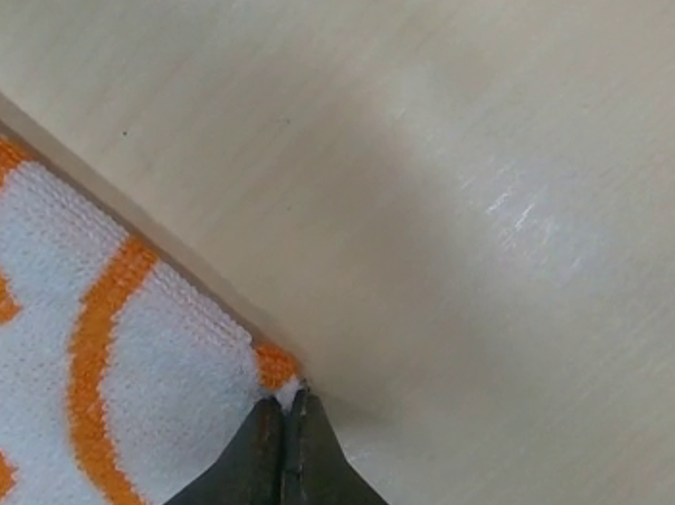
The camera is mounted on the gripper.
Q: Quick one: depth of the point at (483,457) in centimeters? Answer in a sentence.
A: The depth is 15.3 centimeters.
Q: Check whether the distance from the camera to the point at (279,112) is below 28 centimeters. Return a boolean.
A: true
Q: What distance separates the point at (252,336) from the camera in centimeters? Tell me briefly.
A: Maybe 14.3 centimeters.
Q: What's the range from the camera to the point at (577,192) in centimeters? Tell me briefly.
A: About 14.0 centimeters from the camera.
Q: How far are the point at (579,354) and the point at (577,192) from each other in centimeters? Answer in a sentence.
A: It comes to 3.2 centimeters.
